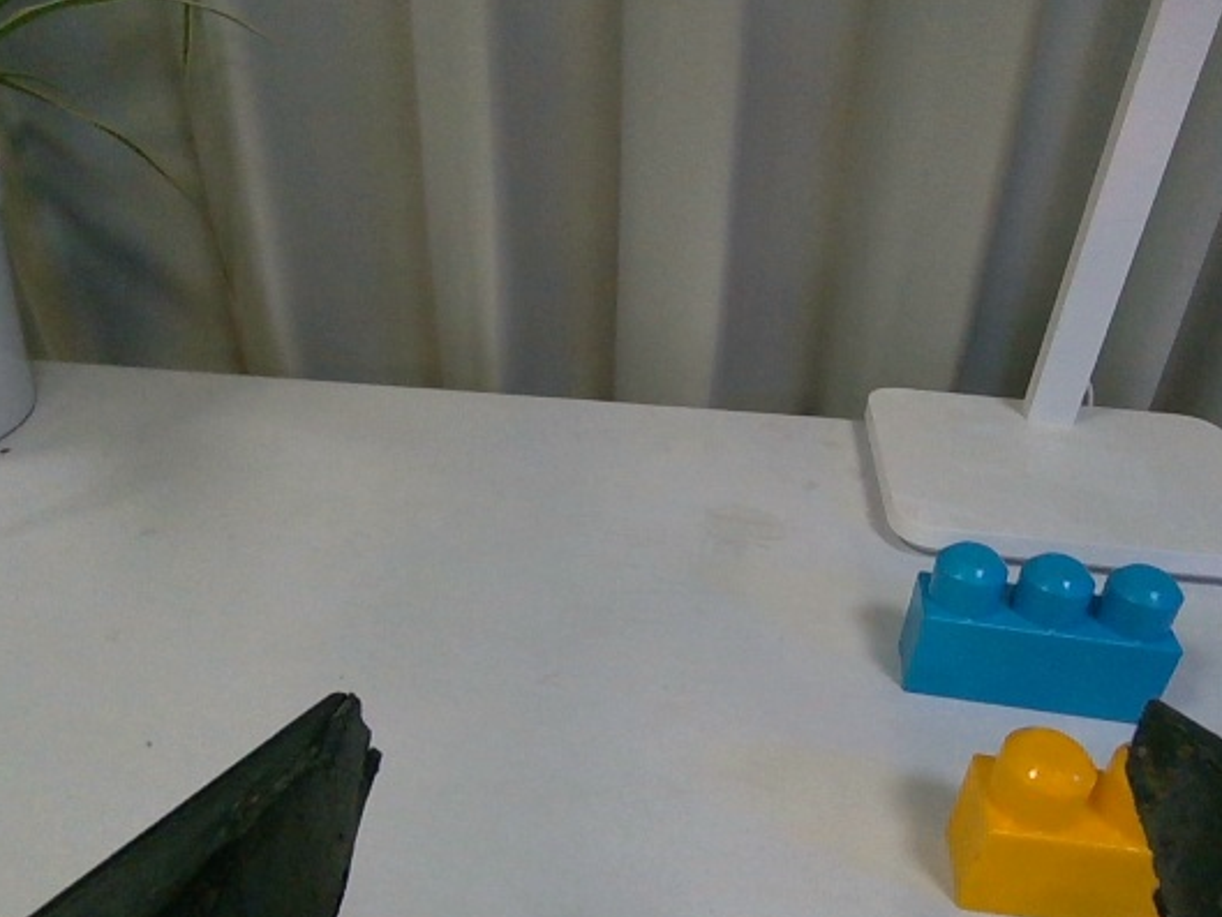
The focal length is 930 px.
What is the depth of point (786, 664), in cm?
37.8
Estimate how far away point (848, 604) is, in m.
0.415
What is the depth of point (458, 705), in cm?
34.9
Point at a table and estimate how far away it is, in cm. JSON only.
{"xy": [493, 636], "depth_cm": 38.4}
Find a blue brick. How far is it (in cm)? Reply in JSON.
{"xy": [1045, 636], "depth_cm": 34.1}
